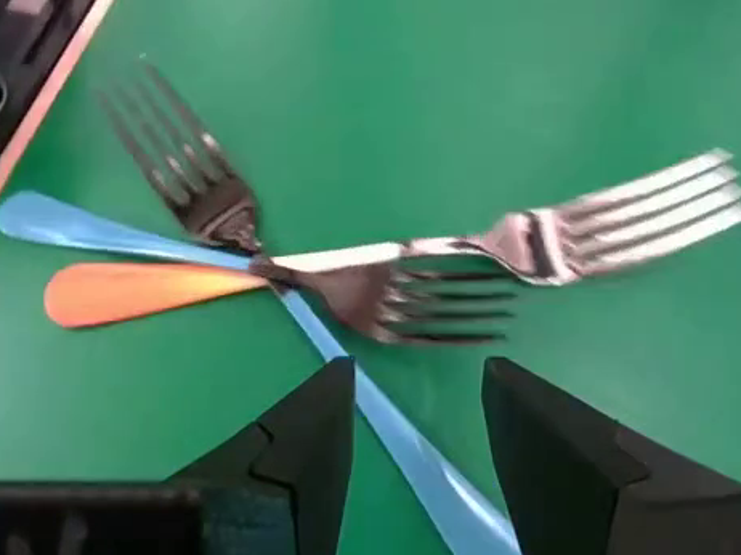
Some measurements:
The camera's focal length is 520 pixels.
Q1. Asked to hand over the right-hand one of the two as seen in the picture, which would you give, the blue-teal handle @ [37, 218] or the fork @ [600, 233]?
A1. The fork

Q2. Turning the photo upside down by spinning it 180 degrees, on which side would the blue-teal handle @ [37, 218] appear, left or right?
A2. Right

